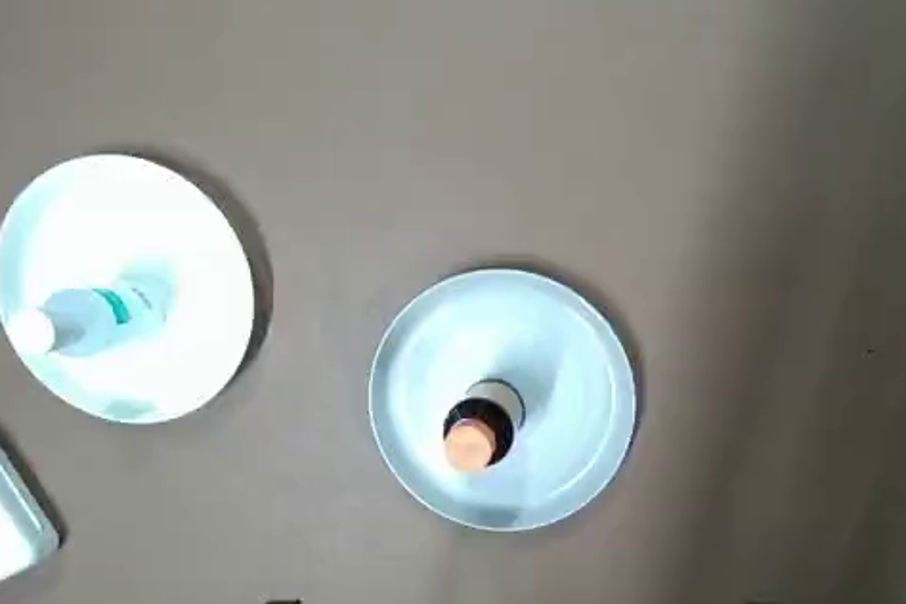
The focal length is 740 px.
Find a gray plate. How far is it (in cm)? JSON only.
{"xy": [568, 329], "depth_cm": 51.1}
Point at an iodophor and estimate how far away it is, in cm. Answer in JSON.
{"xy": [486, 425], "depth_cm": 43.8}
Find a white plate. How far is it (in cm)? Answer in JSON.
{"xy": [96, 201], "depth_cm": 50.3}
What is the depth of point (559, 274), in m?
0.510
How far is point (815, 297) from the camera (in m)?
0.506
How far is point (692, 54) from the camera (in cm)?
48.0
